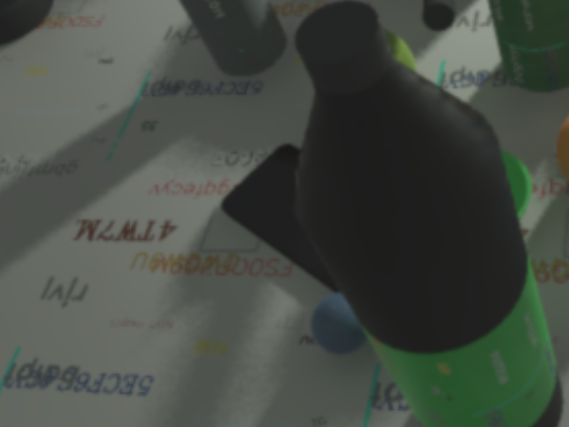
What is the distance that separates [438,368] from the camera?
1.328 ft

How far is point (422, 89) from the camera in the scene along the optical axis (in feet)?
1.059

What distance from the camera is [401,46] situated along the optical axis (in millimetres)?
661

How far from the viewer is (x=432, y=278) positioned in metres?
0.345

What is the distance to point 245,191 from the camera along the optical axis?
0.697 m

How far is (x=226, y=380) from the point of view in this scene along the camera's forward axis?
2.012 ft

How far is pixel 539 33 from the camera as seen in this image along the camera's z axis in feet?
1.995
